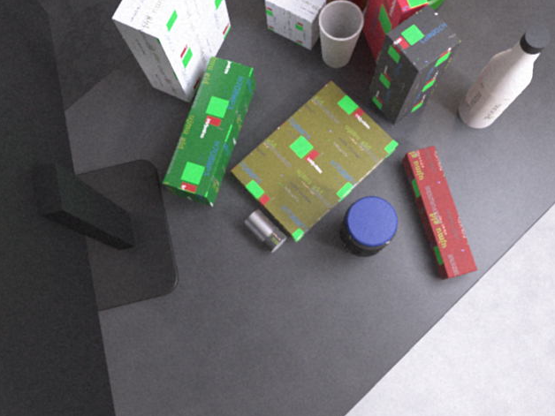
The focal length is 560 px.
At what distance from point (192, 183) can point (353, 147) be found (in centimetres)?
25.3

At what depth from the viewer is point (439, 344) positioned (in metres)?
1.714

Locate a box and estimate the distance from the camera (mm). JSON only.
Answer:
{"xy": [295, 18], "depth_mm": 857}

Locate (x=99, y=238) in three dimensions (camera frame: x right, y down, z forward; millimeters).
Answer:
(-241, 42, 754)

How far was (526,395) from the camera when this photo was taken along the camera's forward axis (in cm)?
167.3

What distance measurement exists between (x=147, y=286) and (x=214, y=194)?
17.3 centimetres

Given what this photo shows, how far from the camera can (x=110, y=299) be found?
84.1cm

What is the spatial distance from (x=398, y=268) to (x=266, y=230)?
0.683 feet

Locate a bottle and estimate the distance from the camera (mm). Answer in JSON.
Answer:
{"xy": [503, 79], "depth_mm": 740}

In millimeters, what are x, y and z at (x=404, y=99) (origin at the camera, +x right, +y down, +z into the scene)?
(181, -155, 795)

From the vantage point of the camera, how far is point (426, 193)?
0.828 metres

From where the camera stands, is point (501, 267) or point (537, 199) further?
point (501, 267)

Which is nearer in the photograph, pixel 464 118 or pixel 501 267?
pixel 464 118

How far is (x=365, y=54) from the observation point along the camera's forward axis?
0.921m

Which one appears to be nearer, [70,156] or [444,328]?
[70,156]

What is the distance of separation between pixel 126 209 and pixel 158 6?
0.314 meters

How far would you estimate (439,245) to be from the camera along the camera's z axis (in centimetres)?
81.1

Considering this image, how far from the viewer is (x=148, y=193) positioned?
87.4 cm

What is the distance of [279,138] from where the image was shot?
86.9 cm
